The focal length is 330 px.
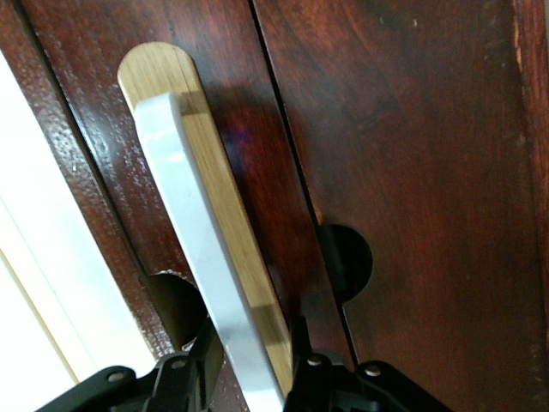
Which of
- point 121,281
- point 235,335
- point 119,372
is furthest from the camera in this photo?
point 121,281

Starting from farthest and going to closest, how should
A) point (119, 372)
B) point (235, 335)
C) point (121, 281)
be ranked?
1. point (121, 281)
2. point (235, 335)
3. point (119, 372)

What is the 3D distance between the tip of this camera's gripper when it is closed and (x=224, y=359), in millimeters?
27

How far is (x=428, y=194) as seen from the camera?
150mm

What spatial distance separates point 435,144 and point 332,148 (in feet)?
0.149

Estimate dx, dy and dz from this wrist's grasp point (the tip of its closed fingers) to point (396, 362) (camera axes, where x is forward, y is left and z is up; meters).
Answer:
(0.010, -0.075, -0.027)

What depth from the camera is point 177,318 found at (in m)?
0.164

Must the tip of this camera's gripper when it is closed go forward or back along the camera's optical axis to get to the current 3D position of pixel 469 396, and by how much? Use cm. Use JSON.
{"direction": "forward", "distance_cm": 2.0}

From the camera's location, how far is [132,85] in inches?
5.07

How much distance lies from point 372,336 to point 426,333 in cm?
2.8

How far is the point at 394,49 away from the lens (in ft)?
0.435

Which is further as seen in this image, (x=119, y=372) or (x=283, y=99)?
(x=283, y=99)

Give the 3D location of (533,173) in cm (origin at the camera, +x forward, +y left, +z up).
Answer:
(15.0, -11.6, 1.7)

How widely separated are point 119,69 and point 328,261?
119 millimetres

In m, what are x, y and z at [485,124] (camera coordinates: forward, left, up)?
(0.143, -0.090, 0.037)

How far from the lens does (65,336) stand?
0.523 feet

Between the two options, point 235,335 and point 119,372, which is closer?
point 119,372

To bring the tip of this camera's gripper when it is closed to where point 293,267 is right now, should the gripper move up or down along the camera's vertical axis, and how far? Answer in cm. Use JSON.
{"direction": "up", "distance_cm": 2.6}

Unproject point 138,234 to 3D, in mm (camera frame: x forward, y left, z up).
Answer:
(149, 62, -11)

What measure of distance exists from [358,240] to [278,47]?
0.090 meters

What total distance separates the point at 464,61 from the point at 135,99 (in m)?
0.134

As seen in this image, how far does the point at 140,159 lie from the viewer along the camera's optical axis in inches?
5.50

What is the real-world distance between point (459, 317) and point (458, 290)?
1.5 centimetres

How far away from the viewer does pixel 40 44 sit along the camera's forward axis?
12.6 cm

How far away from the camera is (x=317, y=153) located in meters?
0.142

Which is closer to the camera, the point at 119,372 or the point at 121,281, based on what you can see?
the point at 119,372

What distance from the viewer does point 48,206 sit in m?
0.142
